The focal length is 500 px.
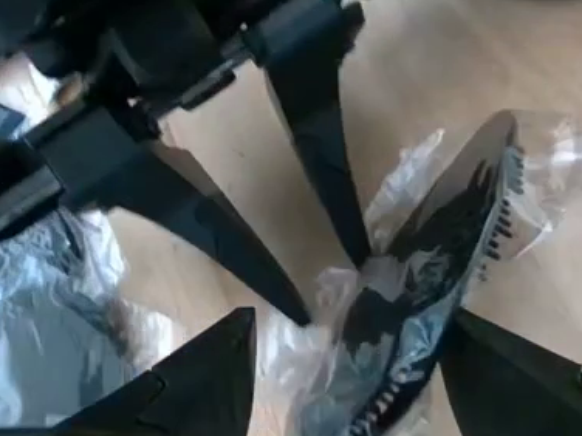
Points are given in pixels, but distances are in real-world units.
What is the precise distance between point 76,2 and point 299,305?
102mm

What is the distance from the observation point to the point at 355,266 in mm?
166

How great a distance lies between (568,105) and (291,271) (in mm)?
103

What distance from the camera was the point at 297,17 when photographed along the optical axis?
140 millimetres

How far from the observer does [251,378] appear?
0.311ft

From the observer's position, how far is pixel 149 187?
14.0 centimetres

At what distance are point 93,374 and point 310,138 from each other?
0.121 meters

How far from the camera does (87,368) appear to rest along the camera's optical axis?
0.619 feet

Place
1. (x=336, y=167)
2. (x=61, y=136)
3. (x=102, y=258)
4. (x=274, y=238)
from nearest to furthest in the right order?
1. (x=61, y=136)
2. (x=336, y=167)
3. (x=274, y=238)
4. (x=102, y=258)

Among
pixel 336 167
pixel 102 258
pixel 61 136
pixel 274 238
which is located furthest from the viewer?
pixel 102 258

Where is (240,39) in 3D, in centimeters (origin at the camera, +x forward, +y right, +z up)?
(14.2, -1.4, 5.0)

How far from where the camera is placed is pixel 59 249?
8.48 inches

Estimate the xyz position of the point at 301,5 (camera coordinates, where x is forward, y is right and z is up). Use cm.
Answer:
(13.9, 0.3, 5.8)

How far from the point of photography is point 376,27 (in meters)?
0.193

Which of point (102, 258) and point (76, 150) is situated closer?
point (76, 150)

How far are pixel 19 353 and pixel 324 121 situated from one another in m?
0.151

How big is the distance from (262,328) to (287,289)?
25 mm

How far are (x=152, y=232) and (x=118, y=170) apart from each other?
7.4 centimetres

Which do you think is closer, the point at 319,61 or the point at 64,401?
the point at 319,61

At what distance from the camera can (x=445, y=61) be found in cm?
17.6

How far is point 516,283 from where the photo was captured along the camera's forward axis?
0.472 feet

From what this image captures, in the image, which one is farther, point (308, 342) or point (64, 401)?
point (64, 401)

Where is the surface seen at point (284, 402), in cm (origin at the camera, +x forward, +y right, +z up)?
(16.1, -0.2, -6.1)
